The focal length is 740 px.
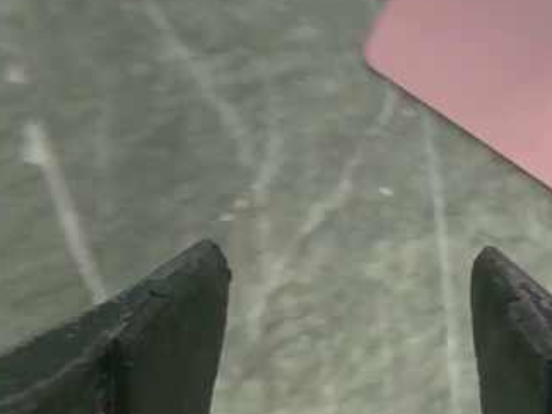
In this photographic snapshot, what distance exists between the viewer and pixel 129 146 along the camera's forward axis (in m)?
0.366

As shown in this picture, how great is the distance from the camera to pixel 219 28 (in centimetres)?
40.3

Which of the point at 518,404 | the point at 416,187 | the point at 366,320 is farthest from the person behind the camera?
the point at 416,187

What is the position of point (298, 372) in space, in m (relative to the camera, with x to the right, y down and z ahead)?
(0.012, 0.079, 0.361)

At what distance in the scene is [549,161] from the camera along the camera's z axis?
0.455 metres

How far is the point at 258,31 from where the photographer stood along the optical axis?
411 mm

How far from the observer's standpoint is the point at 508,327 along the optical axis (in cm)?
10.4

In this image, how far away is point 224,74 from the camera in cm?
39.5

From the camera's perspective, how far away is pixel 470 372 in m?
0.393

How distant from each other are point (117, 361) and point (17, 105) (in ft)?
0.943

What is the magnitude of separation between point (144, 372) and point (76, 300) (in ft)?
0.812

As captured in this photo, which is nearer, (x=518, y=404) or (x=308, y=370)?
(x=518, y=404)

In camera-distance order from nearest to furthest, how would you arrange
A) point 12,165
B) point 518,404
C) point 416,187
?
point 518,404, point 12,165, point 416,187

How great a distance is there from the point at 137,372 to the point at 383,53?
36.5cm

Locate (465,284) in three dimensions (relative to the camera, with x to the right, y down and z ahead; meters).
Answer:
(0.107, 0.044, 0.408)

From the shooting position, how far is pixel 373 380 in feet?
1.221

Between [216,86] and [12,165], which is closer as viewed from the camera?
[12,165]

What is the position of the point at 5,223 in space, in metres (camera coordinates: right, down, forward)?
(-0.115, 0.006, 0.337)

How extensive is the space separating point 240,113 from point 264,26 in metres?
0.057

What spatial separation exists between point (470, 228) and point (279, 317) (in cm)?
13.1

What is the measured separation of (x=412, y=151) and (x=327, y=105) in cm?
5.8

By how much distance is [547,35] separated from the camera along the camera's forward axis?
19.38 inches

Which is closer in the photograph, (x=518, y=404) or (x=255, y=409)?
(x=518, y=404)
